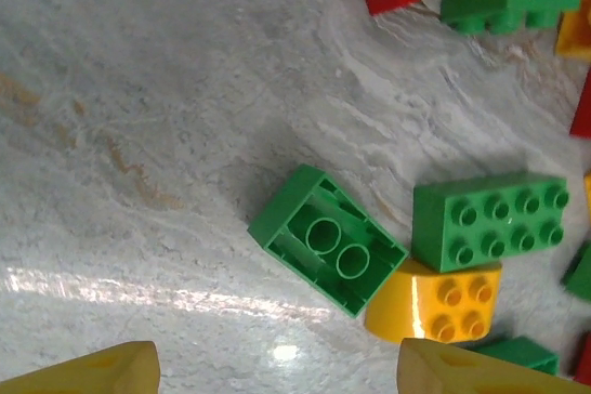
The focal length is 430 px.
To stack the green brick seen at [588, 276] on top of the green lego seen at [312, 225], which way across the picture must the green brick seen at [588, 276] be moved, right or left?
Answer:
left
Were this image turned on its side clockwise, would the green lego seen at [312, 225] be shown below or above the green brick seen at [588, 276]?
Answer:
above
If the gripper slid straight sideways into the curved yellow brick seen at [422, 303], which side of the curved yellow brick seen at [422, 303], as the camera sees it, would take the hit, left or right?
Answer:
left
